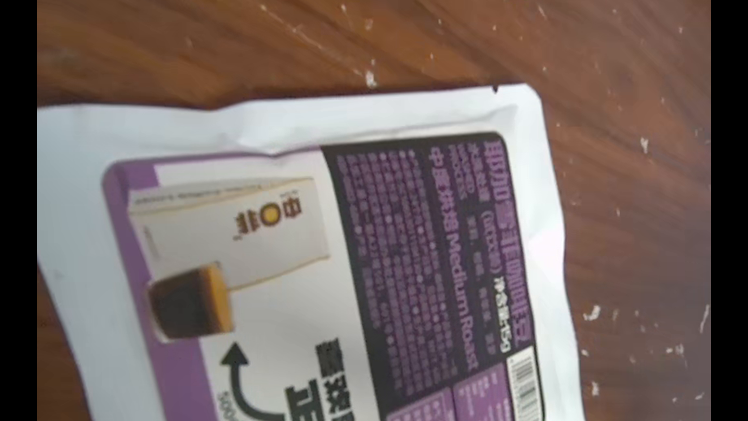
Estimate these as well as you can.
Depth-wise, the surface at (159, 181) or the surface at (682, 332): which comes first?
the surface at (159, 181)
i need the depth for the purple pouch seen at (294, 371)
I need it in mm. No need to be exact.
around 99 mm
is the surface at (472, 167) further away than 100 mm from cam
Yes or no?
yes
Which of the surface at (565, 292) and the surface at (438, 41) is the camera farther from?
the surface at (565, 292)
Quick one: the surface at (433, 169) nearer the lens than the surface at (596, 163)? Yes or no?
yes
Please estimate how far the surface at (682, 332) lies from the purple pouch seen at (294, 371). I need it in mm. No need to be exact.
around 179 mm
